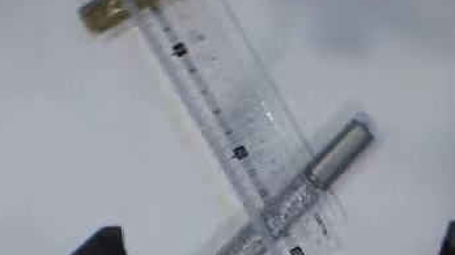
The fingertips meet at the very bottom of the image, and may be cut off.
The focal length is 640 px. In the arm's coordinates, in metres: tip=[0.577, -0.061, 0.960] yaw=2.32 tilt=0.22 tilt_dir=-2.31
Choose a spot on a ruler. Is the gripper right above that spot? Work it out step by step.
Ruler: at (222, 85)
Going straight down, the gripper lands at: (281, 86)
Offset right in the picture ≈ -0.027 m
Offset up in the picture ≈ 0.000 m
Picture right, in the arm's axes = (cos(yaw), sin(yaw)) = (cos(2.32), sin(2.32)) = (-0.681, 0.732)
Picture up, in the arm's axes = (-sin(yaw), cos(yaw)) = (-0.732, -0.681)
Move = offset right × picture right + offset up × picture up = -0.027 × (-0.681, 0.732) + 0.000 × (-0.732, -0.681) = (0.018, -0.020) m
New position = tip + move = (0.577, -0.061) + (0.018, -0.020) = (0.595, -0.081) m
Length of the move = √(0.018² + (-0.020)²) = 0.027 m
Lined up (within 0.02 m)? 0.027 ≥ 0.02, so no
